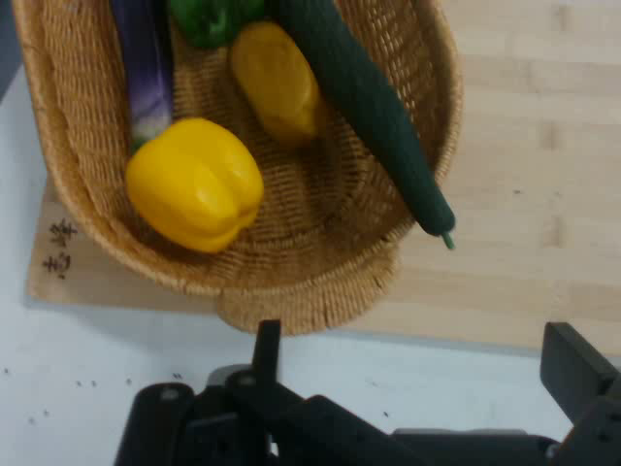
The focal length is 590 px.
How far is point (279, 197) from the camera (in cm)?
41.7
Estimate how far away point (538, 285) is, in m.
0.404
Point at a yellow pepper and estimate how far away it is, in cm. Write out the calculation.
Position in the image: (192, 180)
Edges: (153, 138), (239, 230)
Size in pixels = sqrt((239 - 153)^2 + (230 - 138)^2) = 126 px
True size: about 7.7 cm
Distance from the camera = focal length * true size / size in pixels = 590 * 7.7 / 126 = 36.1 cm
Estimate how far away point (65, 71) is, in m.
0.403
